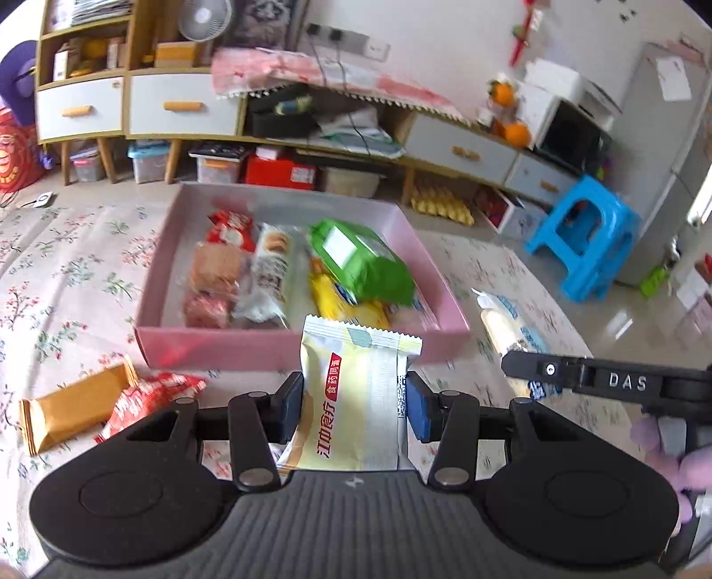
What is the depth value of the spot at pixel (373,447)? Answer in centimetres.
13.1 centimetres
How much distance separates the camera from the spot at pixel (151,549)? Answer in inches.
1.3 inches
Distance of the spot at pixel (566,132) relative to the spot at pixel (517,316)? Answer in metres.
1.304 metres
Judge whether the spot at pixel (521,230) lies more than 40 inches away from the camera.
Yep
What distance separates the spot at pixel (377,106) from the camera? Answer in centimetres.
101.9 centimetres
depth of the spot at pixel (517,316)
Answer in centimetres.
22.3 centimetres
